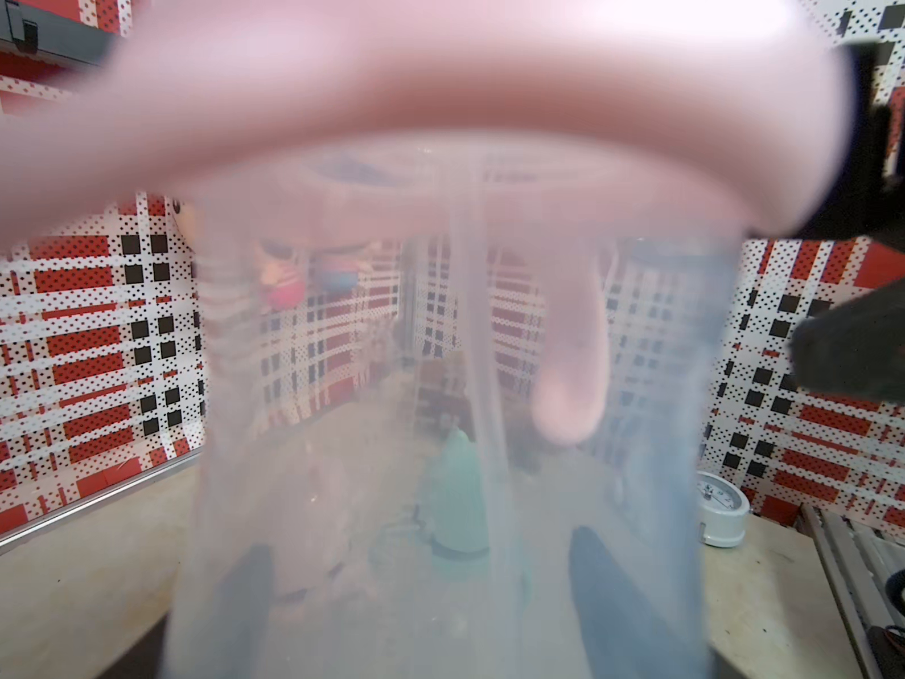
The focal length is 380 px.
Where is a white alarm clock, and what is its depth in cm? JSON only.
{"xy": [727, 508], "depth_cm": 45.6}
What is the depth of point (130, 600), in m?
0.347
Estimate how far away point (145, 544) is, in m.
0.401
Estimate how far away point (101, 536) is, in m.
0.406
